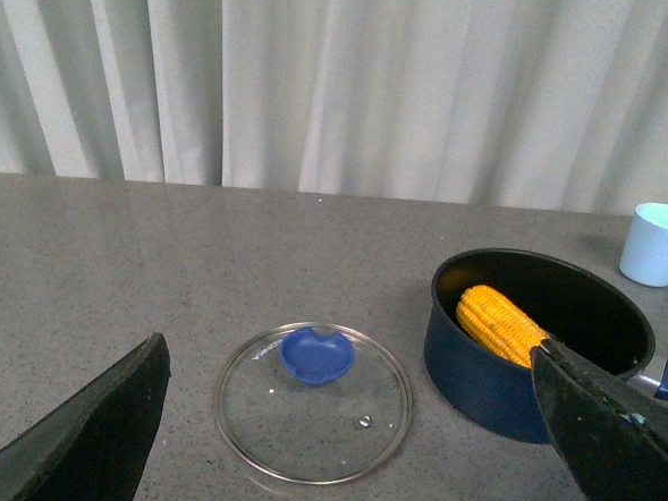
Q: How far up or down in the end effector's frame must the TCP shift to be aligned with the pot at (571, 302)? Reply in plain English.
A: The gripper's vertical error to the pot at (571, 302), expressed in its own frame, is 18.3 centimetres down.
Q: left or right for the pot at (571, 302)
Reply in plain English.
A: To grasp the pot at (571, 302), the jaws have to slide right.
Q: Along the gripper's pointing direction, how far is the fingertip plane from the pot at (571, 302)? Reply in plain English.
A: Only counting the approach direction, the pot at (571, 302) is forward of the fingertip plane by 27.3 centimetres.
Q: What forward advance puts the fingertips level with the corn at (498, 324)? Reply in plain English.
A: To be level with the corn at (498, 324), the gripper must still advance 23.2 centimetres.
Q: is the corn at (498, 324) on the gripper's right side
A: yes
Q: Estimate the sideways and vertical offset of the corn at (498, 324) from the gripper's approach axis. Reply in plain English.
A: The alignment correction needed for the corn at (498, 324) in gripper coordinates is 16.0 centimetres to the right and 17.7 centimetres down.
